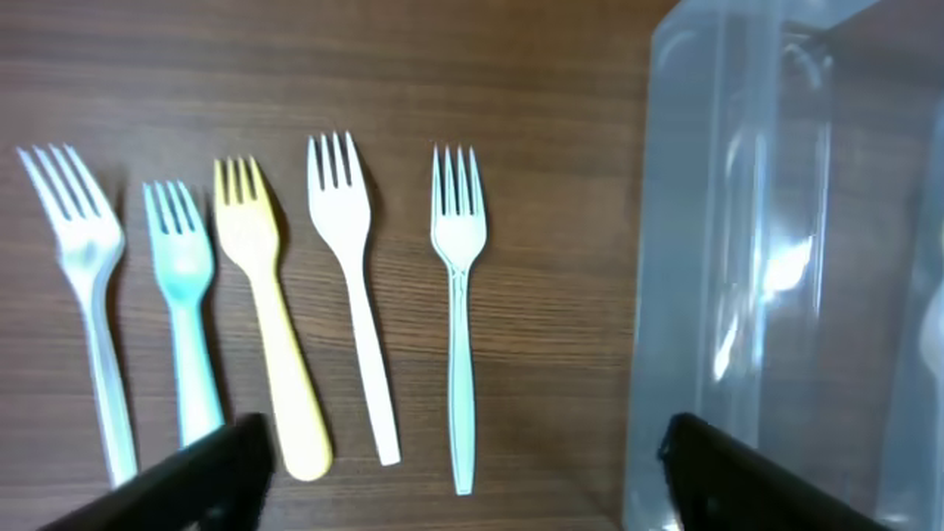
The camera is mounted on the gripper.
Question: am i left of the blue fork at (182, 250)
Reply YES or NO.
Answer: NO.

Question: How far in front of the tool tip does the blue fork at (182, 250) sit along the gripper's axis, ignoring sideways offset? Give it in m. Tell me briefly.
Answer: 0.132 meters ahead.

Question: What is the lateral distance, with direction, from the gripper tips to the white plastic fork at (80, 214)? Give it in m. Tell me briefly.
Answer: Roughly 0.181 meters left.

Question: Is the yellow fork at (247, 229) leftward or rightward of the gripper? Tell me briefly.
Answer: left

